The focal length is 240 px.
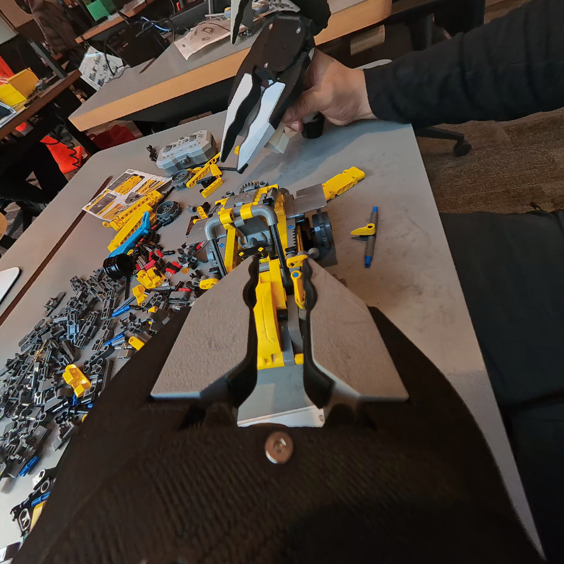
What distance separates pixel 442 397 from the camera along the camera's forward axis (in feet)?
0.21

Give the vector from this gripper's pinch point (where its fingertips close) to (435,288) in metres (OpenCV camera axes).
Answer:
(0.123, 0.020, 0.038)

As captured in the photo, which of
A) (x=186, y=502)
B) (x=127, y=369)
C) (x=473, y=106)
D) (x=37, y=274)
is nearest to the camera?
(x=186, y=502)

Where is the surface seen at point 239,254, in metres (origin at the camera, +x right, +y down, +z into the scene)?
(-0.033, -0.022, 0.186)

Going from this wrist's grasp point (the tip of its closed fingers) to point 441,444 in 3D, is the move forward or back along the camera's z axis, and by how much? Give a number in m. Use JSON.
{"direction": "back", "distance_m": 0.099}

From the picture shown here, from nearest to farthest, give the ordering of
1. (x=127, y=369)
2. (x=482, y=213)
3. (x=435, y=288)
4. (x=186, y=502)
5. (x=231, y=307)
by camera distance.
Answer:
1. (x=186, y=502)
2. (x=127, y=369)
3. (x=231, y=307)
4. (x=435, y=288)
5. (x=482, y=213)

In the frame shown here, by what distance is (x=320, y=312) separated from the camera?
3.59 inches

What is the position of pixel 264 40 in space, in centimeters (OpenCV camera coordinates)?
(-1.9, -27.3, 26.8)

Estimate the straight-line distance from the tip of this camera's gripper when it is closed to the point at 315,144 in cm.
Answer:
27.7

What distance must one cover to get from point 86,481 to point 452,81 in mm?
419

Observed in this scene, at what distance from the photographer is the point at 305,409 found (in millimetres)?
172

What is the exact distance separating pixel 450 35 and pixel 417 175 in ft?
3.44

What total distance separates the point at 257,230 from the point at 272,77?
0.21 meters

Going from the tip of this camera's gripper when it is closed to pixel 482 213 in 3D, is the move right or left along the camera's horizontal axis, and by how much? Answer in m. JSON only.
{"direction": "right", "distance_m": 0.288}

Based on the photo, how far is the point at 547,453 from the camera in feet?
0.67

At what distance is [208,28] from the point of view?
0.51 m

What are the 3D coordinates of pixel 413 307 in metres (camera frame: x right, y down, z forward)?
(0.104, 0.020, 0.188)

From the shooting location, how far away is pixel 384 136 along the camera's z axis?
31.1cm

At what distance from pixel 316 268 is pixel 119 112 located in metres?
0.72

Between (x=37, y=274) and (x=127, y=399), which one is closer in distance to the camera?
(x=127, y=399)

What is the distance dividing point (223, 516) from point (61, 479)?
0.04 meters

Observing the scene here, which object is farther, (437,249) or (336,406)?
(437,249)

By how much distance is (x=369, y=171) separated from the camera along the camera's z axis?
0.932 feet

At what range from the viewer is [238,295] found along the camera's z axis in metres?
0.10

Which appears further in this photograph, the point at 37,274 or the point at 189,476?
the point at 37,274

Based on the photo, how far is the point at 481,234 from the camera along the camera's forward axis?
0.31 m

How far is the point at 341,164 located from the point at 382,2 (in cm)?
30.5
